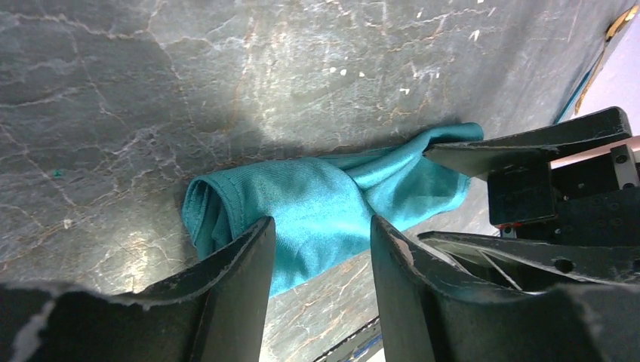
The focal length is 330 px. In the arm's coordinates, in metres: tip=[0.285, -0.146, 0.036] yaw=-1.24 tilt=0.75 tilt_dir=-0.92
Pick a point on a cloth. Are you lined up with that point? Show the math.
Cloth: at (323, 194)
Spot straight below the gripper: (304, 209)
Gap right in the picture: about 0.013 m
Gap up in the picture: about 0.003 m
Picture right, in the arm's axes = (cos(yaw), sin(yaw)) = (cos(-1.24), sin(-1.24)) = (0.325, -0.946)
Picture up, in the arm's axes = (-sin(yaw), cos(yaw)) = (0.946, 0.325)
Move = gap right * picture right + gap up * picture up = 0.013 * (0.325, -0.946) + 0.003 * (0.946, 0.325) = (0.007, -0.011) m
Target = tip + move = (0.285, -0.146) + (0.007, -0.011) = (0.292, -0.157) m
Distance to move = sqrt(0.007^2 + (-0.011)^2) = 0.013 m
Lined up (within 0.02 m)? 0.013 < 0.02, so yes
